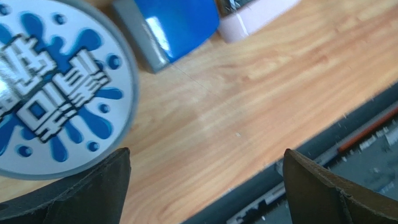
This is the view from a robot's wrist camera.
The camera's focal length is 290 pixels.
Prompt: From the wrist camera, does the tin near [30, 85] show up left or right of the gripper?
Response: left

